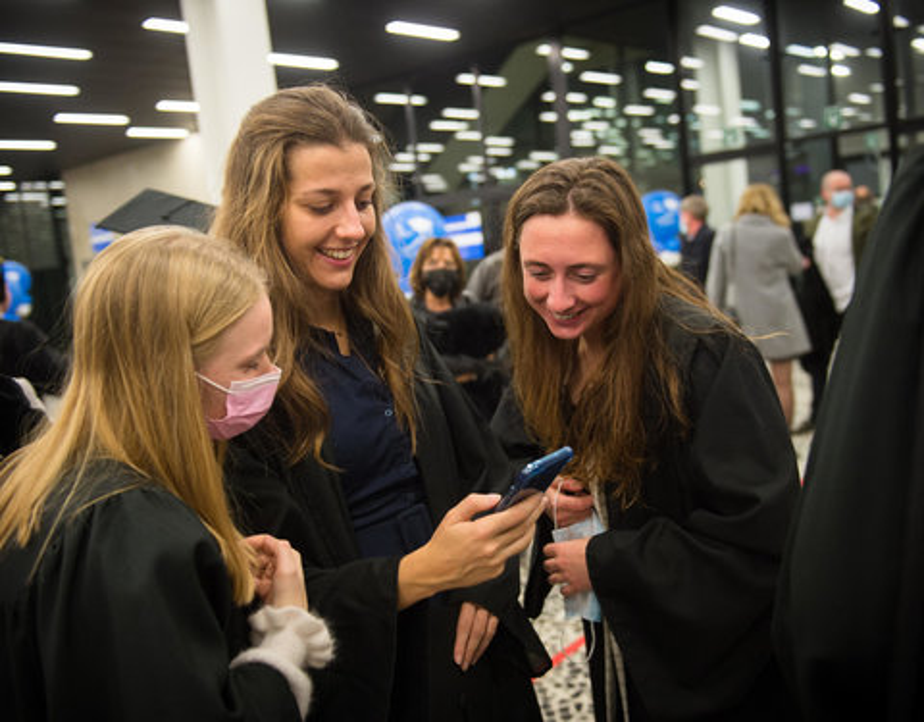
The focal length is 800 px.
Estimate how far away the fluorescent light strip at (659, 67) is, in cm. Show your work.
Opposite edges: (644, 66), (674, 70)
True size ~ 37.1 cm
Size in pixels = sqrt((674 - 644)**2 + (70 - 66)**2) = 30 px
Depth = focal length * true size / size in pixels = 800 * 37.1 / 30 = 989.3 cm
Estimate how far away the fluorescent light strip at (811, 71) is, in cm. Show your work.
Opposite edges: (796, 68), (831, 73)
True size ~ 40.1 cm
Size in pixels = sqrt((831 - 796)**2 + (73 - 68)**2) = 35 px
Depth = focal length * true size / size in pixels = 800 * 40.1 / 35 = 916.6 cm
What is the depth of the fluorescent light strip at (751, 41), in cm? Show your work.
Opposite edges: (738, 37), (769, 44)
True size ~ 36.1 cm
Size in pixels = sqrt((769 - 738)**2 + (44 - 37)**2) = 32 px
Depth = focal length * true size / size in pixels = 800 * 36.1 / 32 = 902.5 cm
